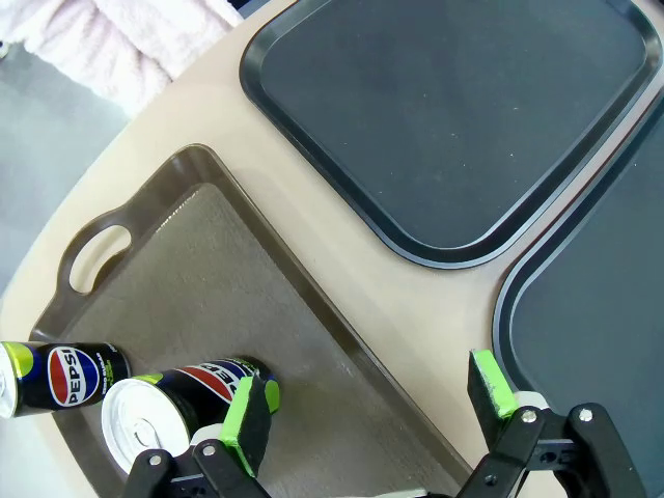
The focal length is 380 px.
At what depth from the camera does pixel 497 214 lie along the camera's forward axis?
232mm

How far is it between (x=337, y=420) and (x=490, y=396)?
162mm

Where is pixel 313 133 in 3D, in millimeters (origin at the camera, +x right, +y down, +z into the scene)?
(-13, -88, 265)

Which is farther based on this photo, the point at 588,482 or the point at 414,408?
the point at 414,408

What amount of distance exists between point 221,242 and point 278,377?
105 mm

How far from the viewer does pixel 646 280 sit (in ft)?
0.664

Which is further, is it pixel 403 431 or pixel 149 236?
pixel 149 236

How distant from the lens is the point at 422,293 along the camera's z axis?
237 mm

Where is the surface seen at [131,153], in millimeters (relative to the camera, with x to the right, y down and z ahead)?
(-185, -93, 305)

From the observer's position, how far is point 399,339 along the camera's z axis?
0.237 metres

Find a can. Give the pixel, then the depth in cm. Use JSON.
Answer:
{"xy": [166, 399], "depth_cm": 13.7}

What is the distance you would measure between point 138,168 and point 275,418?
0.239 m

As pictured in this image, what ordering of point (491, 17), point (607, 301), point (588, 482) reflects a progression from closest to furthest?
point (588, 482) < point (607, 301) < point (491, 17)

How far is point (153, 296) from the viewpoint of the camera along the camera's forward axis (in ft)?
0.904

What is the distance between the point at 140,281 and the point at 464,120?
278 mm

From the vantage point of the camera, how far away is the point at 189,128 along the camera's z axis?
293 mm

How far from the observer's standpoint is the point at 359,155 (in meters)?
0.256

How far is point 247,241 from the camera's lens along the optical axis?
26.4 cm
